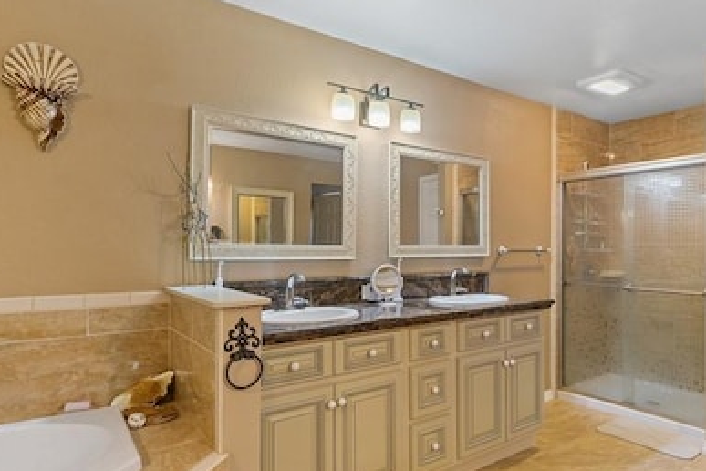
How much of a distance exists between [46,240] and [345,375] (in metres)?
1.23

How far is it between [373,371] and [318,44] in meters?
1.69

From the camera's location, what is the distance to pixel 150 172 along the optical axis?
2203 millimetres

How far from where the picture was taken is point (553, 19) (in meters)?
2.29

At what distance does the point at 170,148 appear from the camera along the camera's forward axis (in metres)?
2.25

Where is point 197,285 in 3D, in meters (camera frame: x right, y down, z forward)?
(-0.66, 0.22, 2.27)

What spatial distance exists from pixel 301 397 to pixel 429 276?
4.39 feet

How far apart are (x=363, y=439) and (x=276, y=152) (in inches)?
55.4

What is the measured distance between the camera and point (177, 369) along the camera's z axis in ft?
6.72

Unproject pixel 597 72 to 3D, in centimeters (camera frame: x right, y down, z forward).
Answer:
(156, -104, 291)

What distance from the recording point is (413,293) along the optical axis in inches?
115

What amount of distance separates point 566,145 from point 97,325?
133 inches

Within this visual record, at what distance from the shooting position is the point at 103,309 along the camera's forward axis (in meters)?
2.09

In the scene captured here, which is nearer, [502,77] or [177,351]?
[177,351]

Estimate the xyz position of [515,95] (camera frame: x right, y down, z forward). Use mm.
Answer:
(1212, -1028, 3459)

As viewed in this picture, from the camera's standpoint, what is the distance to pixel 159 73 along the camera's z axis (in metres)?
2.23

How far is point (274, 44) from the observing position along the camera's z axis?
250 cm

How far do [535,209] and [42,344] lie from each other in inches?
119

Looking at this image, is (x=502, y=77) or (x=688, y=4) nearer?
(x=688, y=4)

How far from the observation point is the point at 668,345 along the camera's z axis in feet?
10.3

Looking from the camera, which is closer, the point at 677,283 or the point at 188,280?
the point at 188,280
